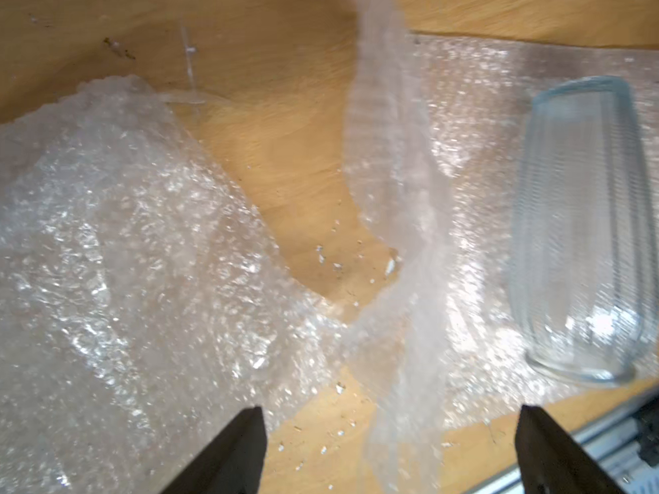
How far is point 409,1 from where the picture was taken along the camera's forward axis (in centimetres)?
24.1

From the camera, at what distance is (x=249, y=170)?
253 mm

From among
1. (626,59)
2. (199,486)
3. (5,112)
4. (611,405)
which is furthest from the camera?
(611,405)

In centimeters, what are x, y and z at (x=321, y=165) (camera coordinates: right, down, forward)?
(-0.5, -5.9, 25.7)

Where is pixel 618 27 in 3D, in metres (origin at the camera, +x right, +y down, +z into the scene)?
(0.262, -0.188, 0.262)

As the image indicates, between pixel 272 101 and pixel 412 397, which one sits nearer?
pixel 272 101

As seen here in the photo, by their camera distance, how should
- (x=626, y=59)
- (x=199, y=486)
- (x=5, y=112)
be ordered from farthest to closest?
(x=626, y=59), (x=5, y=112), (x=199, y=486)

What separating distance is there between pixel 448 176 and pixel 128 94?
0.234 meters

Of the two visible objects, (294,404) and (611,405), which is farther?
(611,405)

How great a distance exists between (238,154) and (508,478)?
1.287 feet

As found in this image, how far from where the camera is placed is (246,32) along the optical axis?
9.30 inches

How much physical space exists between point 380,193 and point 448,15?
0.141 meters

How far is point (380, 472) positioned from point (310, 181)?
0.257 meters

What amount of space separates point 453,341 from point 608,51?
0.287m

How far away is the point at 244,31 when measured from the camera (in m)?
0.236

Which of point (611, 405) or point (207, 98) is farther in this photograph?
point (611, 405)

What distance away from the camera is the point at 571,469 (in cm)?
7.0

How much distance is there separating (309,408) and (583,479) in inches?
9.93

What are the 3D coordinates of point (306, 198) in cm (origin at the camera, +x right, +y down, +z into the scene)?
(-1.6, -3.5, 26.1)

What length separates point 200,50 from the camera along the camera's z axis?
9.28 inches

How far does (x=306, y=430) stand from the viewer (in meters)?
0.299

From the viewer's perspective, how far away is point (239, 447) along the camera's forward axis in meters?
0.079

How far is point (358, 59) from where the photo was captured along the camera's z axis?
0.805 feet
